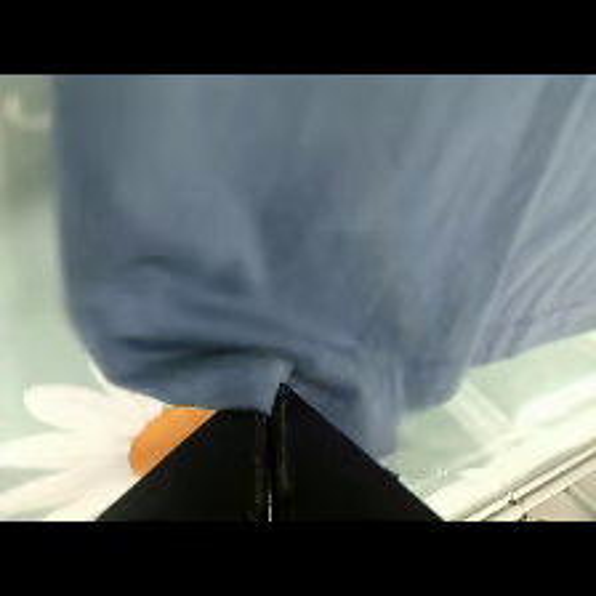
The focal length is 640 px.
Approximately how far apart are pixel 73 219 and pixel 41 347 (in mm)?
37

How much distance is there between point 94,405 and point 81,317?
35mm

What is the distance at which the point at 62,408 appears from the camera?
17.6 cm

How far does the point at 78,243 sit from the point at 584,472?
0.423 m

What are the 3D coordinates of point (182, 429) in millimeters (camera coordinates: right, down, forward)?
(-29, 37, 197)

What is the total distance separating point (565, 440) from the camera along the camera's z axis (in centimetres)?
41.3

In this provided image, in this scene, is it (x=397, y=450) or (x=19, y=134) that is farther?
(x=397, y=450)

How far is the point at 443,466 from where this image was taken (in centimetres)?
33.5

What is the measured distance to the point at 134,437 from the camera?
0.198 m

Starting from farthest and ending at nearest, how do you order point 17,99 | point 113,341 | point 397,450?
1. point 397,450
2. point 113,341
3. point 17,99

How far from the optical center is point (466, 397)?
0.299 metres

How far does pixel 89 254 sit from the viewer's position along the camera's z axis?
0.486ft

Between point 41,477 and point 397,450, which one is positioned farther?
point 397,450

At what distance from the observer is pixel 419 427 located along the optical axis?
0.291 metres

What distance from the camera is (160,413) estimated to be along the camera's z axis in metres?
0.195

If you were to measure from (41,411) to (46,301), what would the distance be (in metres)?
0.036

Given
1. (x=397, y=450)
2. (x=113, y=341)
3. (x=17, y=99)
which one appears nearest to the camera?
(x=17, y=99)

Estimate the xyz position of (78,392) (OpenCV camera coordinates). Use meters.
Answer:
(-0.055, 0.023, 0.175)

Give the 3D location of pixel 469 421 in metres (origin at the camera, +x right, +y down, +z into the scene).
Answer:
(0.095, 0.056, 0.318)

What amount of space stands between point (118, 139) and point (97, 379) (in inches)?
2.78

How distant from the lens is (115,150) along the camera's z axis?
135mm

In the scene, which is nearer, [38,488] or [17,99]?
[17,99]

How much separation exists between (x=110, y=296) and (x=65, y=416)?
0.142 feet
